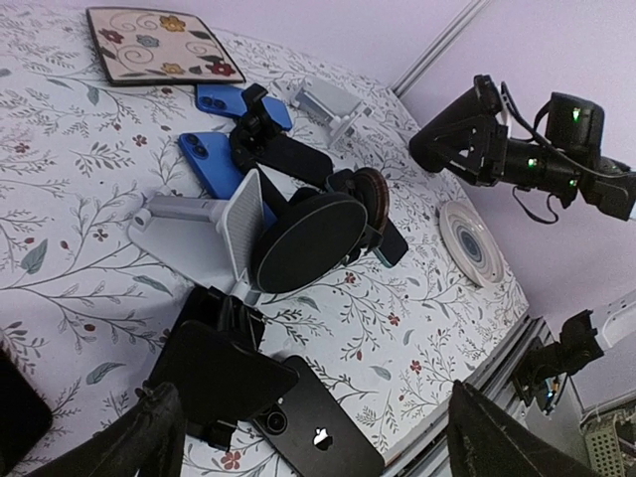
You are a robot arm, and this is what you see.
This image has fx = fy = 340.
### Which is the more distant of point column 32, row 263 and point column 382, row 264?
point column 382, row 264

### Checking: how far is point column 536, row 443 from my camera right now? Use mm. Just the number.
55

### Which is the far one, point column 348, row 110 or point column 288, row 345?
point column 348, row 110

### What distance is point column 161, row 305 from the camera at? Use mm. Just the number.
245

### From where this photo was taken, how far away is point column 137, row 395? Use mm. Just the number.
198

